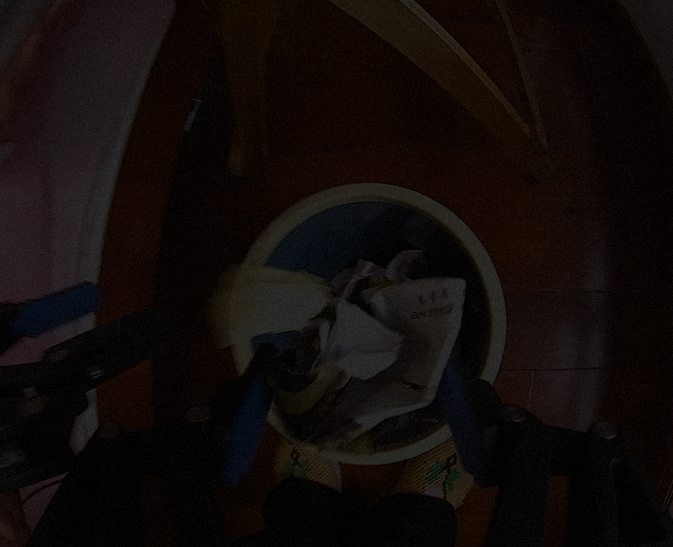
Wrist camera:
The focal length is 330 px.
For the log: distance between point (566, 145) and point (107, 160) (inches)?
Around 28.1 inches, point to point.
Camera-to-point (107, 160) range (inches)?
Point (107, 160) sits about 13.9 inches away.
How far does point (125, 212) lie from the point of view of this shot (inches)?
Its depth is about 16.2 inches.
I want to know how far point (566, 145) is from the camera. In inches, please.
Close to 17.0 inches.
